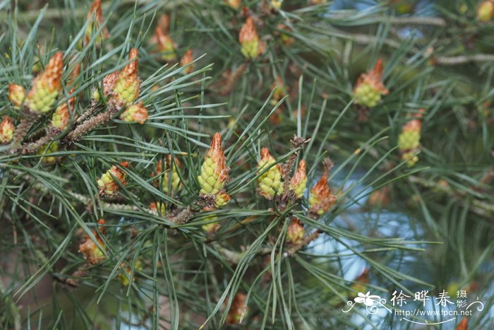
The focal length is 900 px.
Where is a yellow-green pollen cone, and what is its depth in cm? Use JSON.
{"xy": [214, 169], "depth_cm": 36.6}
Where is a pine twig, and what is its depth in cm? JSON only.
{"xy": [41, 141], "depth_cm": 35.9}
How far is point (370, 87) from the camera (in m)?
0.519
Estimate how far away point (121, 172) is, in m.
0.380
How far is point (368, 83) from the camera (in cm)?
51.9
